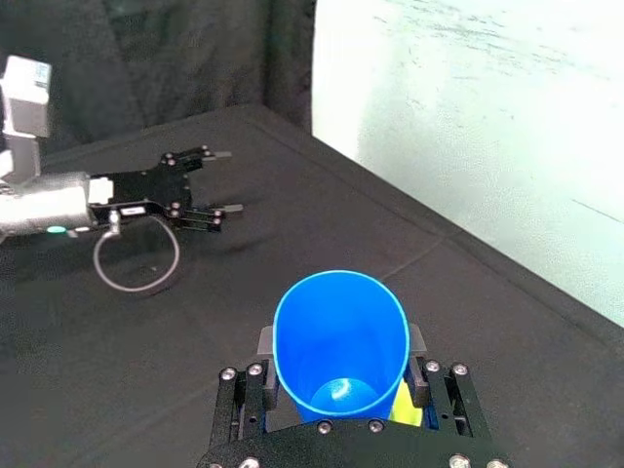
Q1. What's farther from the viewpoint: pixel (508, 300) or pixel (118, 32)?
A1. pixel (118, 32)

Q2. Check the photo: how much farther is pixel (188, 395) than pixel (286, 325), in centimeters? A rough figure will do.
A2. 16

Q3. pixel (581, 355) vs pixel (566, 125), which is further away
A3. pixel (566, 125)

Q4. Pixel (566, 125) to pixel (53, 166), how far, in centimeters? A rough figure will do.
A4. 86

Q5. Let me check the distance from pixel (286, 325) to pixel (508, 300). Measure in centimeters. A rough figure will do.
A5. 33

Q6. what depth is pixel (53, 166) at
Measure in centimeters. A rough figure will do.
A6. 66

